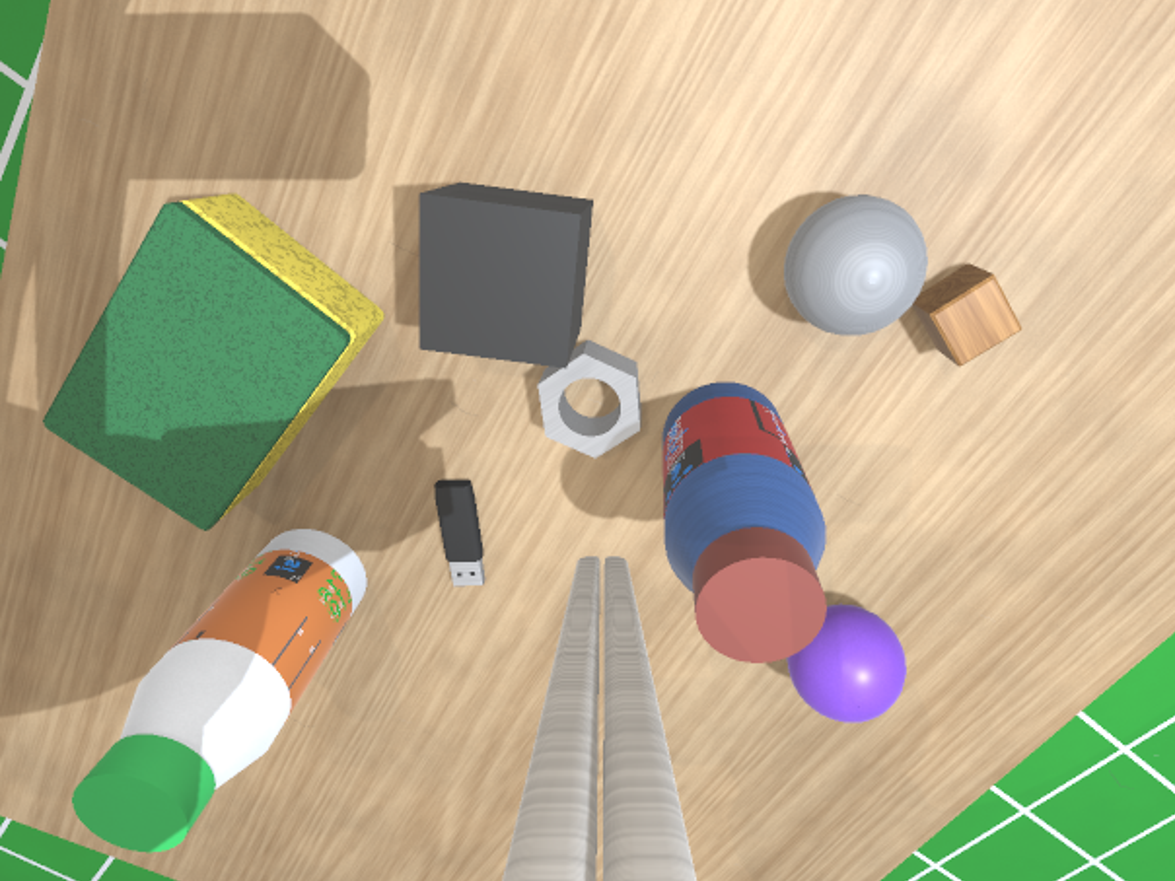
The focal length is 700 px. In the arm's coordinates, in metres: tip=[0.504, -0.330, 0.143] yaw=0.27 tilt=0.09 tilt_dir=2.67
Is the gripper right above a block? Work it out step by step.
Block: pixel (502, 273)
Where the gripper would land: (628, 351)
Offset right in the image ≈ -0.033 m
Offset up in the image ≈ 0.033 m
Image right, in the arm's axes = (cos(yaw), sin(yaw)) = (cos(0.27), sin(0.27)) = (0.964, 0.267)
Image up, in the arm's axes = (-sin(yaw), cos(yaw)) = (-0.267, 0.964)
Move = offset right × image right + offset up × image up = -0.033 × (0.964, 0.267) + 0.033 × (-0.267, 0.964) = (-0.041, 0.023) m
New position = tip + move = (0.504, -0.330) + (-0.041, 0.023) = (0.463, -0.307) m
Length of the move = √((-0.041)² + 0.023²) = 0.047 m
Lined up (within 0.02 m)? 0.047 ≥ 0.02, so no
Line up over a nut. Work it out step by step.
Nut: pixel (580, 424)
Where the gripper would land: (628, 351)
Offset right in the image ≈ -0.016 m
Offset up in the image ≈ -0.024 m
Image right, in the arm's axes = (cos(yaw), sin(yaw)) = (cos(0.27), sin(0.27)) = (0.964, 0.267)
Image up, in the arm's axes = (-sin(yaw), cos(yaw)) = (-0.267, 0.964)
Move = offset right × image right + offset up × image up = -0.016 × (0.964, 0.267) + (-0.024) × (-0.267, 0.964) = (-0.009, -0.027) m
New position = tip + move = (0.504, -0.330) + (-0.009, -0.027) = (0.495, -0.357) m
Length of the move = √((-0.009)² + (-0.027)²) = 0.028 m
Lined up already (within 0.02 m)? 0.028 ≥ 0.02, so no
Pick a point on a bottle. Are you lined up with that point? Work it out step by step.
Bottle: pixel (742, 524)
Where the gripper would land: (628, 351)
Offset right in the image ≈ 0.031 m
Offset up in the image ≈ -0.017 m
Image right, in the arm's axes = (cos(yaw), sin(yaw)) = (cos(0.27), sin(0.27)) = (0.964, 0.267)
Image up, in the arm's axes = (-sin(yaw), cos(yaw)) = (-0.267, 0.964)
Move = offset right × image right + offset up × image up = 0.031 × (0.964, 0.267) + (-0.017) × (-0.267, 0.964) = (0.034, -0.008) m
New position = tip + move = (0.504, -0.330) + (0.034, -0.008) = (0.538, -0.338) m
Length of the move = √(0.034² + (-0.008)²) = 0.035 m
Lined up (within 0.02 m)? 0.035 ≥ 0.02, so no
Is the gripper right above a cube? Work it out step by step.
Cube: pixel (965, 314)
Where the gripper would land: (628, 351)
Offset right in the image ≈ 0.101 m
Offset up in the image ≈ 0.021 m
Image right, in the arm's axes = (cos(yaw), sin(yaw)) = (cos(0.27), sin(0.27)) = (0.964, 0.267)
Image up, in the arm's axes = (-sin(yaw), cos(yaw)) = (-0.267, 0.964)
Move = offset right × image right + offset up × image up = 0.101 × (0.964, 0.267) + 0.021 × (-0.267, 0.964) = (0.092, 0.047) m
New position = tip + move = (0.504, -0.330) + (0.092, 0.047) = (0.596, -0.283) m
Length of the move = √(0.092² + 0.047²) = 0.103 m
Lined up (within 0.02 m)? 0.103 ≥ 0.02, so no
